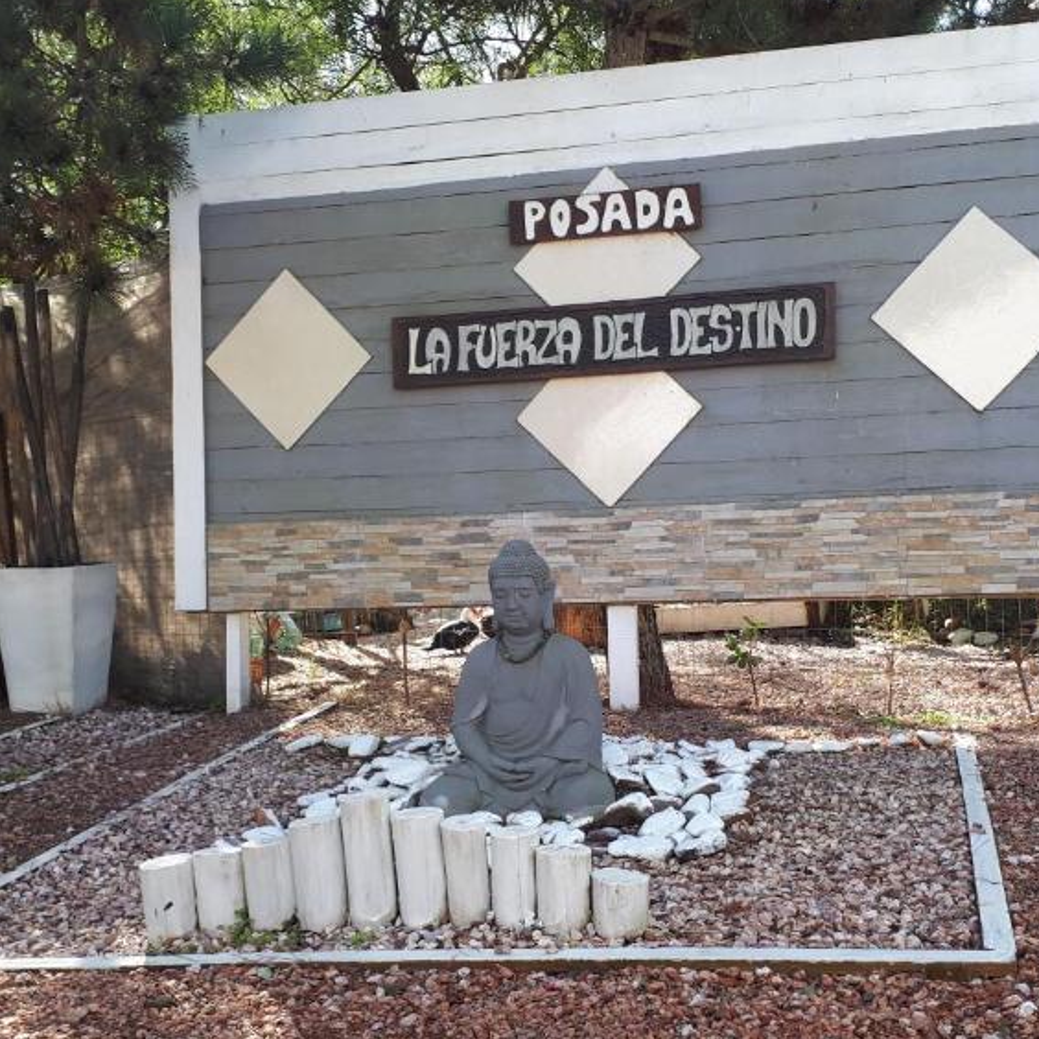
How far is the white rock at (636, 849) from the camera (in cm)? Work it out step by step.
Endpoints: (607, 847), (671, 852)
Actual span ≈ 21.1 cm
Apparent span = √((671 - 607)² + (852 - 847)²) = 64 px
Focal length ≈ 1360 px
Distance from the camera = focal length · actual span / apparent span = 1360 · 21.1 / 64 = 448.4 cm
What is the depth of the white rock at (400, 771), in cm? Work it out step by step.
Endpoints: (371, 765), (437, 771)
Actual span ≈ 28.1 cm
Apparent span = √((437 - 371)² + (771 - 765)²) = 66 px
Distance from the camera = focal length · actual span / apparent span = 1360 · 28.1 / 66 = 579.0 cm
